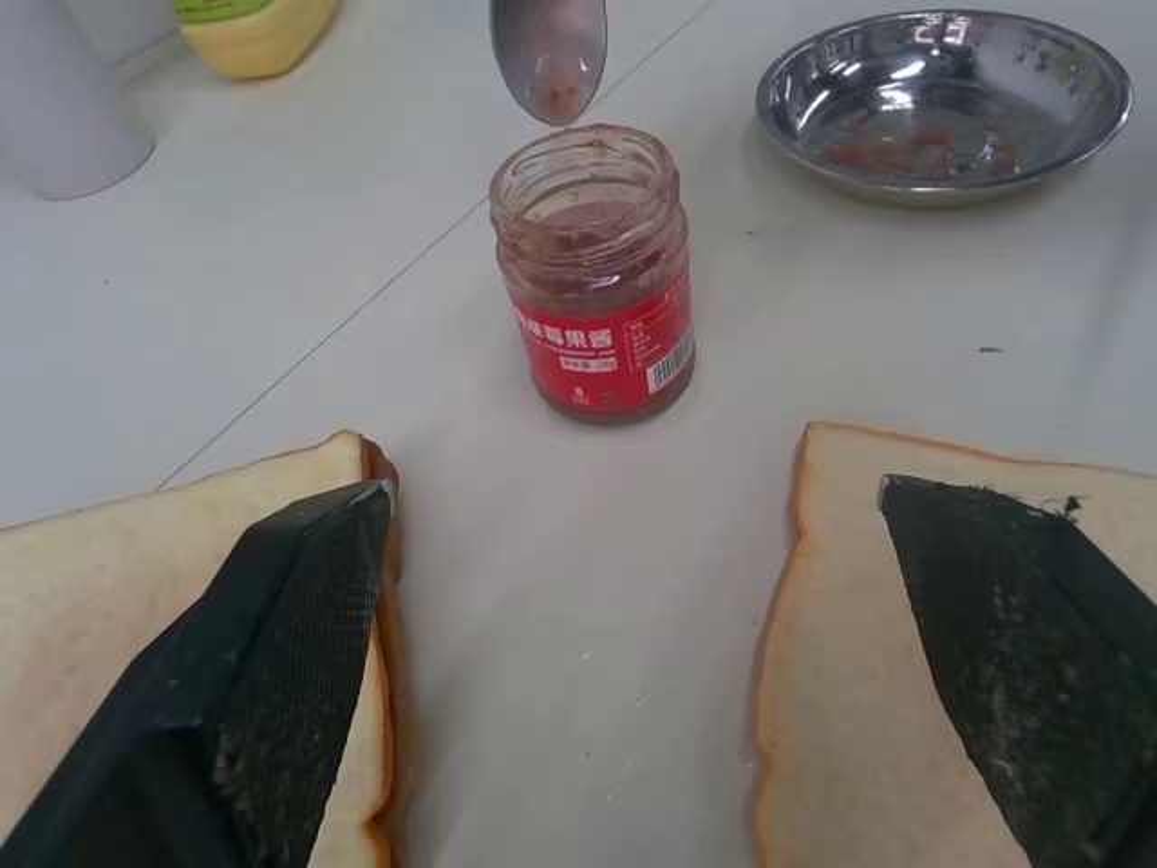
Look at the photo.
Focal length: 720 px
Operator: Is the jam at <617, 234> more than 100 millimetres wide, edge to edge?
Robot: no
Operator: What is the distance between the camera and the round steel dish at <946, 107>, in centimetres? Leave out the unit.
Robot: 31.5
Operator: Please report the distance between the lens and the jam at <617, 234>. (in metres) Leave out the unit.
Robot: 0.191
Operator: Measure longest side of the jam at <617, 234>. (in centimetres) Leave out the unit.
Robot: 8.8
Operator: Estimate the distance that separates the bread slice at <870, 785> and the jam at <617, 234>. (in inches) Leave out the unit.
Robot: 5.8
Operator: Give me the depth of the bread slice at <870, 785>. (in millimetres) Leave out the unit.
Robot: 163
